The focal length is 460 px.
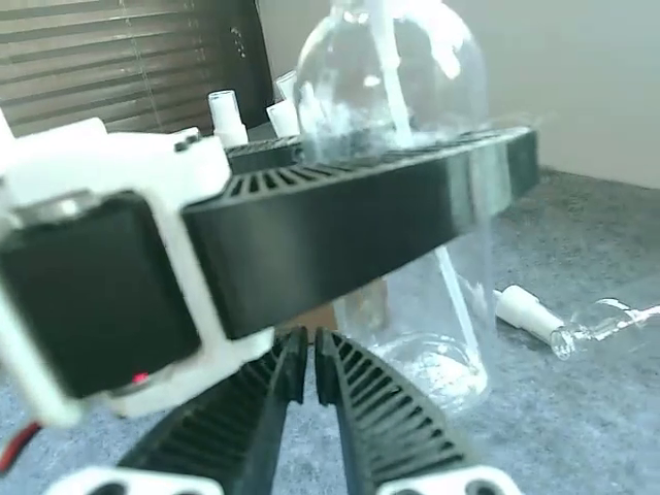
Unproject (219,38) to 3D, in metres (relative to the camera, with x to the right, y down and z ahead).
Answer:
(-0.175, -0.299, 0.667)

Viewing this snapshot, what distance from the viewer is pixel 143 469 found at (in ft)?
0.250

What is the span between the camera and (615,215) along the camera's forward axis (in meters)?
0.384

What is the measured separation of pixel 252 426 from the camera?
9.2cm

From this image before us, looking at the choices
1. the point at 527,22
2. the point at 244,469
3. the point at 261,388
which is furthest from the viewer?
the point at 527,22

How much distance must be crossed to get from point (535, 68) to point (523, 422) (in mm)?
334

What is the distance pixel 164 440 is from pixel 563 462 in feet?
0.653

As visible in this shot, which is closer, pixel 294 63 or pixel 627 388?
pixel 627 388

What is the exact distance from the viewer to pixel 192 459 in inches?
3.17

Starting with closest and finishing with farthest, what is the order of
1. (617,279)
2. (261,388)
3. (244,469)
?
(244,469)
(261,388)
(617,279)

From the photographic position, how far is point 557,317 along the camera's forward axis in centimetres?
27.6

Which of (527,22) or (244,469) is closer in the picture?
(244,469)

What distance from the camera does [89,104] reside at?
0.611m

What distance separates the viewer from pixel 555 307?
0.303 meters

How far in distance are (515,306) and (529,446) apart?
0.283 feet

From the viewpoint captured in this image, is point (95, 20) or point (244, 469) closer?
point (244, 469)

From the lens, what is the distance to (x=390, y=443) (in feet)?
0.279

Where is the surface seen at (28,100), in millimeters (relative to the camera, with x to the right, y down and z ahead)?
(-389, -183, 576)

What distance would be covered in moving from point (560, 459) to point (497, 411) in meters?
0.036

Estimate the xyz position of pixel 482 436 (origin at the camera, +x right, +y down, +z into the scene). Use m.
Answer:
(0.070, 0.094, 0.232)

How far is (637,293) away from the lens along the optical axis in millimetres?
304

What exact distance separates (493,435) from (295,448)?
0.329 ft

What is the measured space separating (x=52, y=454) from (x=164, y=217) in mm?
258
